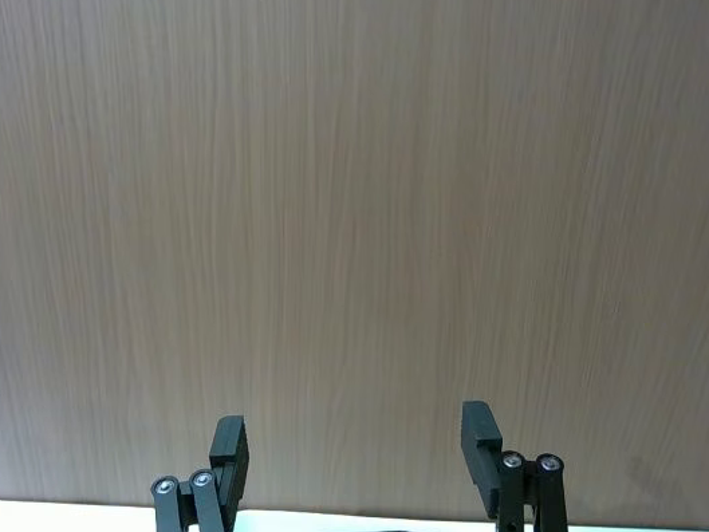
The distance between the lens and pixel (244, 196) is 16.1 inches.
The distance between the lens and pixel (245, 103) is 15.2 inches.
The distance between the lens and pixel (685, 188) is 15.8 inches.
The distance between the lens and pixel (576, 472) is 19.4 inches.
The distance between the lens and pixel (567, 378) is 18.1 inches.
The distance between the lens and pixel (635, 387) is 18.1 inches.
